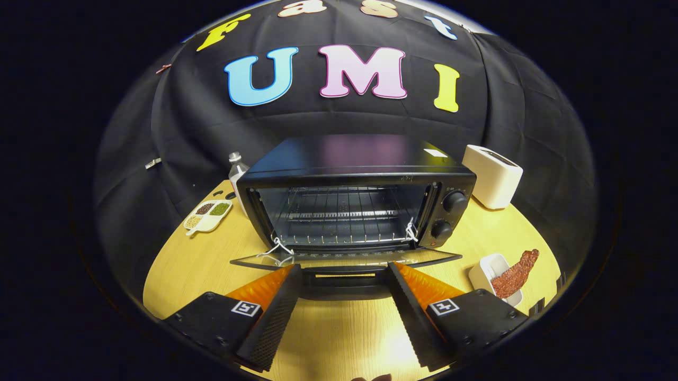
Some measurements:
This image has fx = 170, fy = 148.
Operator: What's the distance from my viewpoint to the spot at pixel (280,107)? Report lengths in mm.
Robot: I'd estimate 568 mm.
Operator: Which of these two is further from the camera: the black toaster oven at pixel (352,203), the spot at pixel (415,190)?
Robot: The black toaster oven at pixel (352,203) is the farther one.
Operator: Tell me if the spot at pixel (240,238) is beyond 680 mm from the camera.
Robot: no
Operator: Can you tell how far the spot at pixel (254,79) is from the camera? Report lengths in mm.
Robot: Depth: 467 mm.
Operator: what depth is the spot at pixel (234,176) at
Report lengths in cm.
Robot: I'd estimate 33 cm.
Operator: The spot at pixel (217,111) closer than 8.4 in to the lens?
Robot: no
